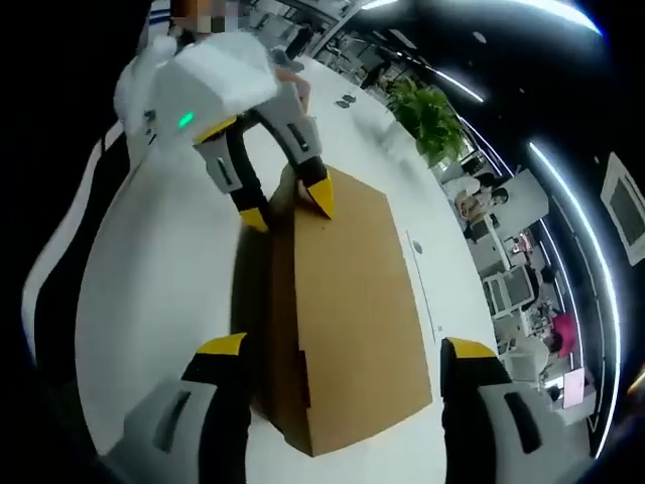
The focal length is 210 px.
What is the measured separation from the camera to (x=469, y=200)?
2.315m

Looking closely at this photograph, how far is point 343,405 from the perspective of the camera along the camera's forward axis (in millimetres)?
120

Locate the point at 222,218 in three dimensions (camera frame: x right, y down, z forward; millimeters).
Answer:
(-140, -33, 232)

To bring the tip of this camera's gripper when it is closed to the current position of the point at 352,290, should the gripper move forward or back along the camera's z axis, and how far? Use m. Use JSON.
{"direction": "forward", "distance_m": 0.055}

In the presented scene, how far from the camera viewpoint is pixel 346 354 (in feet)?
0.482

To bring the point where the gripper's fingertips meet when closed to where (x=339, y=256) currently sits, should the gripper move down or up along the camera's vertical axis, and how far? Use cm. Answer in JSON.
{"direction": "up", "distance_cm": 4.5}

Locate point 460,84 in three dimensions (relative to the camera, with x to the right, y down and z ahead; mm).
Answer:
(3020, -3939, 3368)

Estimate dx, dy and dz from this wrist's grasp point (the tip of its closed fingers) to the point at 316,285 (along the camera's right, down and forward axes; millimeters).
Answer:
(-26, -24, 37)

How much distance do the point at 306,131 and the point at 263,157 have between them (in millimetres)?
221

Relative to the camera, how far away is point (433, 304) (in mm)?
444

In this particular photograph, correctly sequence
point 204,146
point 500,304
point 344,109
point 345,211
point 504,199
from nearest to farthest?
point 204,146
point 345,211
point 344,109
point 500,304
point 504,199

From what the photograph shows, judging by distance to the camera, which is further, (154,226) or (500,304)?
(500,304)

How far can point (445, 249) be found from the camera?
65.3 cm

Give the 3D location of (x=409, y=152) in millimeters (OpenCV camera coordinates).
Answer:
(273, -345, 702)

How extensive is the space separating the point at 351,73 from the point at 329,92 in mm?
4759

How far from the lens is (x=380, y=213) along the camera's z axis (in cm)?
27.5

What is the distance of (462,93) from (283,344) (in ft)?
19.753

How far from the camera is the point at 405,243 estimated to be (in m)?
0.481

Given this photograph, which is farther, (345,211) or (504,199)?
(504,199)

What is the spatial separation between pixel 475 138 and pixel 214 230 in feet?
20.044

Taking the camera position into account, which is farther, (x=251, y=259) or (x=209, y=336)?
(x=251, y=259)

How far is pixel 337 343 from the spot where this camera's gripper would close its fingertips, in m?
0.029

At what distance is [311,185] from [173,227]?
0.164 meters

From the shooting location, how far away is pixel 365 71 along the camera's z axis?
4361 millimetres

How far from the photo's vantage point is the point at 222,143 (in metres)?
0.144

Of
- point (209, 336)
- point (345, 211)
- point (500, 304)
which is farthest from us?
point (500, 304)

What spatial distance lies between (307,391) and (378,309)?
0.101m
